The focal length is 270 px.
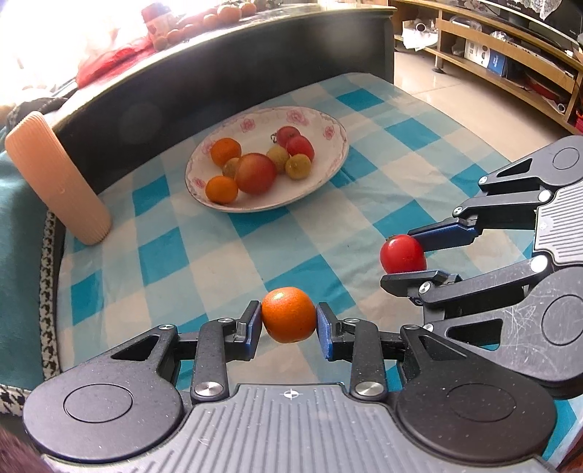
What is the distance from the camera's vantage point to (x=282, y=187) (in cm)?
28.3

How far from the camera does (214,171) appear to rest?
31.1 cm

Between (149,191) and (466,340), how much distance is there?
37.9cm

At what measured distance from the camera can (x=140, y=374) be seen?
0.062m

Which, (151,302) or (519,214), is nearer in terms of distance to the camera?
(519,214)

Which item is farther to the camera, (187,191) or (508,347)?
(187,191)

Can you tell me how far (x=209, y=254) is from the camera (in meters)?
0.259

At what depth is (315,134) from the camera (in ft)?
1.037

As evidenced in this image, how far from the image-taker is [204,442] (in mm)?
42

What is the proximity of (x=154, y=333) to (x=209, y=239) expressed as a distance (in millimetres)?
186

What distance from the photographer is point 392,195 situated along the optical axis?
0.262 metres

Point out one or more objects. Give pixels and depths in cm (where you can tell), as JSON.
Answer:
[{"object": "blue-and-white checked cloth", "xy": [226, 255], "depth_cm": 25.6}, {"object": "dark raised ledge", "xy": [219, 73], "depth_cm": 32.3}, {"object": "large apple", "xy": [255, 173], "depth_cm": 25.9}, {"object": "red tomato", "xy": [403, 254], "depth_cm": 16.5}, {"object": "ribbed beige cylinder", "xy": [55, 178]}, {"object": "white flowered plate", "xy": [324, 124], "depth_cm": 30.4}]

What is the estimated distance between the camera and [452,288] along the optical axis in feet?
0.354

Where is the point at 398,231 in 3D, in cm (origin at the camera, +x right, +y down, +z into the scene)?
(9.8, -1.3, 23.9)

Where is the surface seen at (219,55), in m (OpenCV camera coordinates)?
(-0.099, -0.265, 0.300)

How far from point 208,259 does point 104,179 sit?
26.4 centimetres

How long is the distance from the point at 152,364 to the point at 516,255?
291 millimetres

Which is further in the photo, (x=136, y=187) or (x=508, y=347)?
(x=136, y=187)
